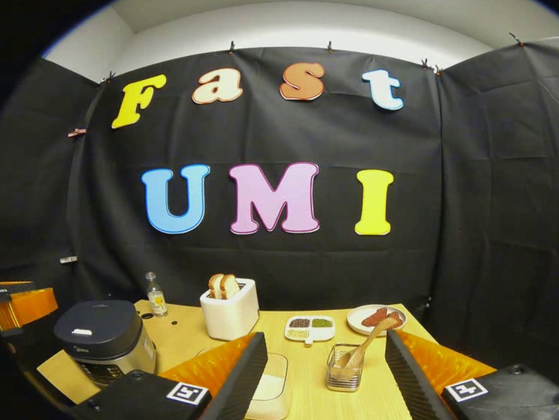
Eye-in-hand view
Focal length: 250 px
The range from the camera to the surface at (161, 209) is 94 cm.
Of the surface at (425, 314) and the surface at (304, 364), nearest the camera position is the surface at (304, 364).
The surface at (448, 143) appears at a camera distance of 96 cm.
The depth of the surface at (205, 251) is 94 cm.
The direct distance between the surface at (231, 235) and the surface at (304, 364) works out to 61 cm.
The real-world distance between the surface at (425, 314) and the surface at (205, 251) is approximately 111 cm.
